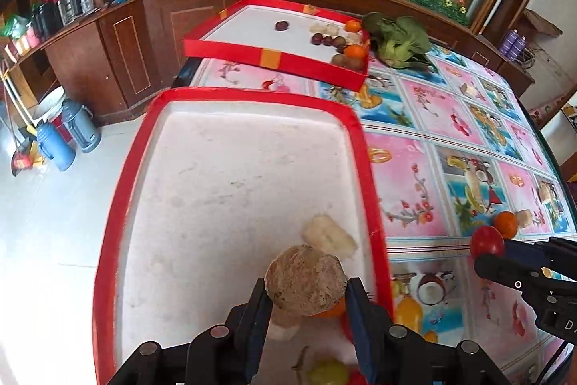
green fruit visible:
Yes
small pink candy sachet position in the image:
Not visible
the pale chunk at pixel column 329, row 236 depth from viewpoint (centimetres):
17.1
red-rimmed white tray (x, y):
column 224, row 182
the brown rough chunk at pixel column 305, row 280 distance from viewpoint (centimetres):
10.4
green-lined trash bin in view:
No
